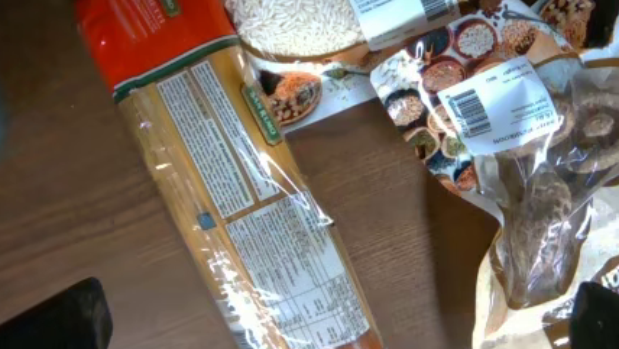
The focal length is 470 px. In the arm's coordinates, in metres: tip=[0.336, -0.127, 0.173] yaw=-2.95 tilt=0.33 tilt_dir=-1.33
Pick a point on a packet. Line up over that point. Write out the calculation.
Packet: pixel (256, 229)
Going straight down, the gripper lands at: (348, 160)
Gap right in the picture: about -0.045 m
Gap up in the picture: about -0.028 m
Picture right, in the arm's axes = (cos(yaw), sin(yaw)) = (cos(-2.95), sin(-2.95)) = (-0.982, -0.190)
Picture up, in the arm's axes = (-sin(yaw), cos(yaw)) = (0.190, -0.982)
Move = gap right * picture right + gap up * picture up = -0.045 * (-0.982, -0.190) + (-0.028) * (0.190, -0.982) = (0.039, 0.036) m
Target = tip + move = (0.336, -0.127) + (0.039, 0.036) = (0.375, -0.091) m
Length of the move = sqrt(0.039^2 + 0.036^2) = 0.053 m
Lined up to begin with (within 0.02 m)? 0.053 >= 0.02, so no
